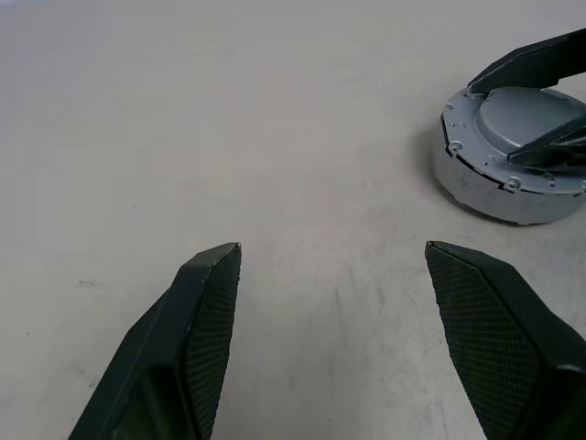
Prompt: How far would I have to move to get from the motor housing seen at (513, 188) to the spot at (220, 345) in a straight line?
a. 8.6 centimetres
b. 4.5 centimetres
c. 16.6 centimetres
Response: c. 16.6 centimetres

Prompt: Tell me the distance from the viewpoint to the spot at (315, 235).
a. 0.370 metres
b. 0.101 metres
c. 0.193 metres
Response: c. 0.193 metres

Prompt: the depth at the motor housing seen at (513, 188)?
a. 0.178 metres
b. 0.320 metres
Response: a. 0.178 metres

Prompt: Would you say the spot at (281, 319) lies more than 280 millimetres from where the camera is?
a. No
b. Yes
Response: a. No

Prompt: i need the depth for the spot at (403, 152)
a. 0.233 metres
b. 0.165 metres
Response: a. 0.233 metres

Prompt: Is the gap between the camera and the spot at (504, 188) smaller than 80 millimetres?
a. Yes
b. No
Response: b. No

